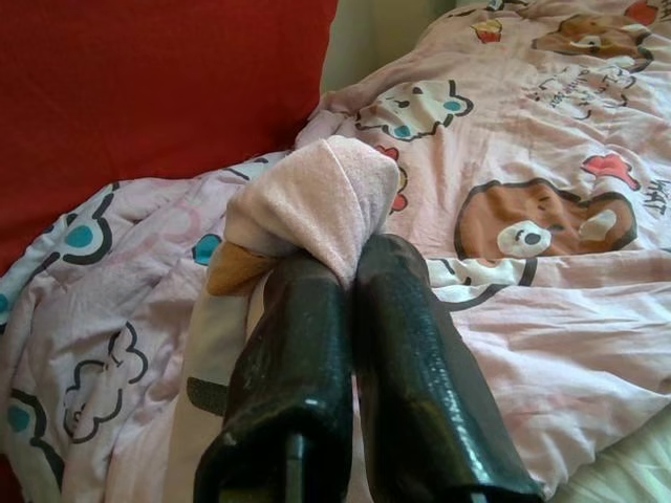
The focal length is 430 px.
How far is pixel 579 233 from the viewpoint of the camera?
0.465 m

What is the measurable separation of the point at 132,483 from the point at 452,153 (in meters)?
0.556

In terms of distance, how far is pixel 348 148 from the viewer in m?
0.091

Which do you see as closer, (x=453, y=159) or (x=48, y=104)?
(x=48, y=104)

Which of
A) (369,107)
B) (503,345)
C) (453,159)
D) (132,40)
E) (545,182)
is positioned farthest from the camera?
(369,107)

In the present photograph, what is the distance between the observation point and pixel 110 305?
42.8 cm

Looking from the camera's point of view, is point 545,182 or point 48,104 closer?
point 48,104

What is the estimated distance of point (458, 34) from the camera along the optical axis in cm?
90.7

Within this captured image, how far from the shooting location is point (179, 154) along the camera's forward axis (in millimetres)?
577

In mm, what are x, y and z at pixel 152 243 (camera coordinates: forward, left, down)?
(463, 196, -3)

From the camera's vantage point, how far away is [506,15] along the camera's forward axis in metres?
0.939

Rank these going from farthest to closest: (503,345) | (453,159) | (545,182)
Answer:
1. (453,159)
2. (545,182)
3. (503,345)

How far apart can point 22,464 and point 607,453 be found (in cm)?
54.0

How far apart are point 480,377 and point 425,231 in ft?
1.537

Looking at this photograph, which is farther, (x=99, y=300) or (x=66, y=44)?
(x=99, y=300)

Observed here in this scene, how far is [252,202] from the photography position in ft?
0.308

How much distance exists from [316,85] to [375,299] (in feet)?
2.491

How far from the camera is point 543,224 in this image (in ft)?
1.608

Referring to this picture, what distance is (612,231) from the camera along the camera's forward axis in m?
0.452

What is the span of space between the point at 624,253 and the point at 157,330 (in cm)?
47.5

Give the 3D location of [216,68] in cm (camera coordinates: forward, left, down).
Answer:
(53.6, 14.5, -22.7)

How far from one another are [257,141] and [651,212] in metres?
0.562

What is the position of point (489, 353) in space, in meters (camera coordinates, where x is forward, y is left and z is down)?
(0.354, -0.135, 0.092)
